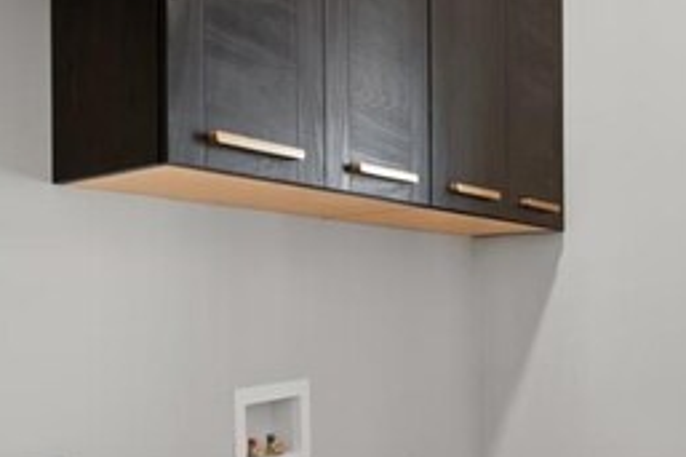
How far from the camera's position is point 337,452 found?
78.5 inches

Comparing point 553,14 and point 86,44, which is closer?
point 86,44

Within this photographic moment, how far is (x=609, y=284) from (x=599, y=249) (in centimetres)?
11

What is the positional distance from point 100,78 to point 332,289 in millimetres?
857

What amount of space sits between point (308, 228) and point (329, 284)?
159 mm

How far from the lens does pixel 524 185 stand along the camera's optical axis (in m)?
2.14

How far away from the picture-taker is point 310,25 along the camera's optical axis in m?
1.48

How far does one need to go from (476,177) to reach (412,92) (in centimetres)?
32

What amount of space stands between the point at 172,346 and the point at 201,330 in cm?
8

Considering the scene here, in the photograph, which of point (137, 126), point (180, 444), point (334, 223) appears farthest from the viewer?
point (334, 223)

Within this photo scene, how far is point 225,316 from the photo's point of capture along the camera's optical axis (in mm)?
1742

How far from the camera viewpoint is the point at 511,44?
2.13m

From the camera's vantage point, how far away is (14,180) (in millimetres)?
1405

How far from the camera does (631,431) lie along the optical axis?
2180 millimetres

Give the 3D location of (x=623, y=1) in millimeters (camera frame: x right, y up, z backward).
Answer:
(818, 651, -2288)

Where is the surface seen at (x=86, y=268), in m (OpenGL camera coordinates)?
(-0.48, -0.08, -1.50)

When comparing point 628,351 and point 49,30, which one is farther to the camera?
point 628,351

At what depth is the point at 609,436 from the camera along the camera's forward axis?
2.22m

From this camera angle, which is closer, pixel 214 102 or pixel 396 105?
pixel 214 102

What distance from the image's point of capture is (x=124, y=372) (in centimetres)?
154

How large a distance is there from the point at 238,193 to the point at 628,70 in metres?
1.30

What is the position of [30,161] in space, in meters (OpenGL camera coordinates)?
(-0.55, 0.11, -1.43)

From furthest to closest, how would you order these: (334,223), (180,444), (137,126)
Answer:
(334,223) → (180,444) → (137,126)
